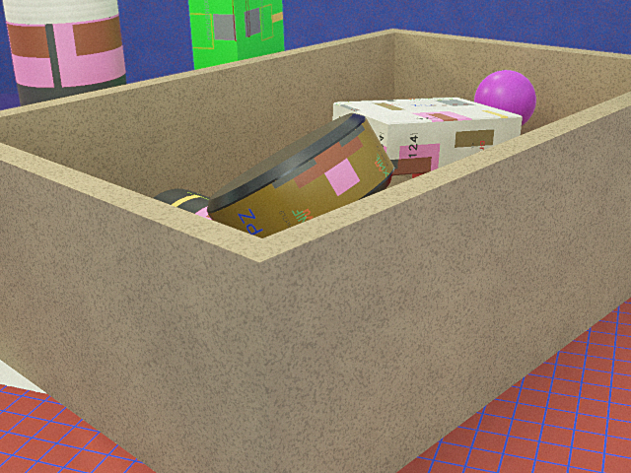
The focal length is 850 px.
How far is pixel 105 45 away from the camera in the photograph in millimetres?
580

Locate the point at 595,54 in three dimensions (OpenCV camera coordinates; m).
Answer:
(0.184, -0.119, 0.556)

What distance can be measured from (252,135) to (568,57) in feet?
0.719

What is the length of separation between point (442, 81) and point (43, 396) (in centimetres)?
38.0

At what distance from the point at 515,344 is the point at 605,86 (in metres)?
0.233

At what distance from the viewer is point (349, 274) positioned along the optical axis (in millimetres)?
299

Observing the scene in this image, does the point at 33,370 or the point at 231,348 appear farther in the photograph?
the point at 33,370

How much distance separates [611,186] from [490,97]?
130 mm

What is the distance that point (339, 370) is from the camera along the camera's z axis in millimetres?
309

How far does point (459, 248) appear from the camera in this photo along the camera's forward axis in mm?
348

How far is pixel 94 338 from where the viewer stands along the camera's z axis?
0.364 m

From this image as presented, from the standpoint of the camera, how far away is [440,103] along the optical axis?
498 mm

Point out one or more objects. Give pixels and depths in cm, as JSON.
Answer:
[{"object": "box", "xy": [433, 129], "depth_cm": 44.8}, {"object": "can", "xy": [306, 179], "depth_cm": 35.0}]

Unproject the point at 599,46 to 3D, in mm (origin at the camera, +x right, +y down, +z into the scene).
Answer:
(1224, -817, 3646)

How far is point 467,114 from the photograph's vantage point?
0.466 m

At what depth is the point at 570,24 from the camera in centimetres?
362.7

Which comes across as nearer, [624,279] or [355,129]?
[355,129]

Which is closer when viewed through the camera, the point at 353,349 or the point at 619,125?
the point at 353,349
